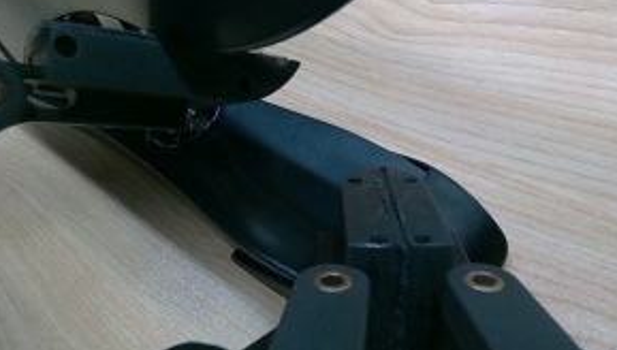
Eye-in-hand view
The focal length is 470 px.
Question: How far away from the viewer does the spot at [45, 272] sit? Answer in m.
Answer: 0.153 m

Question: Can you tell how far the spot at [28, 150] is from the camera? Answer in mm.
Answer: 198 mm

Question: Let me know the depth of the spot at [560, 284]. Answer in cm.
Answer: 11.0 cm

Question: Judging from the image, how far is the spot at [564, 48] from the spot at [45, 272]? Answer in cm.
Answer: 19.2 cm

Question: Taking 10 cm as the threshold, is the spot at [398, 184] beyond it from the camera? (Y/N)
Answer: N

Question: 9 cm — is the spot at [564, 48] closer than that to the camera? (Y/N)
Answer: N

